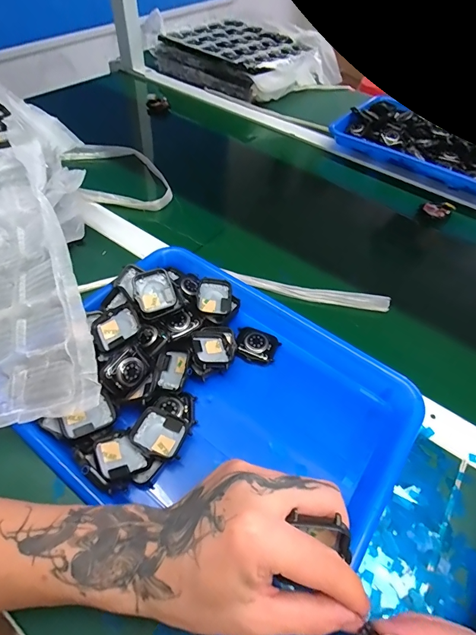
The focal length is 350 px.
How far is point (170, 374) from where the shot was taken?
34.7cm

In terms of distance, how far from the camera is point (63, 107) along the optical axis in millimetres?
835

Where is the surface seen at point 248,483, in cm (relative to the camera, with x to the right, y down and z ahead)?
(0.6, 8.9, 19.0)

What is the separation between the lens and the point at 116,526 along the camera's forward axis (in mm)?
210

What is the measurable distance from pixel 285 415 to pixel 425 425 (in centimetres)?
13.6

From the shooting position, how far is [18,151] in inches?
13.46

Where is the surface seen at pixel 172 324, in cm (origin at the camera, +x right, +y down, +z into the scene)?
(-6.7, 0.7, 36.1)

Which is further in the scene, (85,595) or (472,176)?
(472,176)

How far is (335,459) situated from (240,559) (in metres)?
0.179

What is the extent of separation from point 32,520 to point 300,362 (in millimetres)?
259

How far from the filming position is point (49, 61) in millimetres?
1194

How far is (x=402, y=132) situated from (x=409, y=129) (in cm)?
1.9

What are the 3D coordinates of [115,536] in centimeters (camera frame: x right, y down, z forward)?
(-7.1, 12.6, 20.4)

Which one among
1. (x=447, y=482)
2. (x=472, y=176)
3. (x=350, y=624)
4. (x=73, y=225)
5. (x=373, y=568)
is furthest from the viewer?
(x=472, y=176)

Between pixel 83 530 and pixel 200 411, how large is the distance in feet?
0.464

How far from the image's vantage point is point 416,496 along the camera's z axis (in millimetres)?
300

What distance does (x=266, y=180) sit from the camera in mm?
2428

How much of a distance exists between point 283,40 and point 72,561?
102.8cm

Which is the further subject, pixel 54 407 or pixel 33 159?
pixel 33 159

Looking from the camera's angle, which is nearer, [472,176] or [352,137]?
[472,176]

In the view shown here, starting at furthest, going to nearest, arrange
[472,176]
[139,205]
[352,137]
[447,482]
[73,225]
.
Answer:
[352,137] > [472,176] > [139,205] > [73,225] > [447,482]

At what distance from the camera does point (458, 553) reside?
0.918ft

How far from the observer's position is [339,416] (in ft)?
1.131
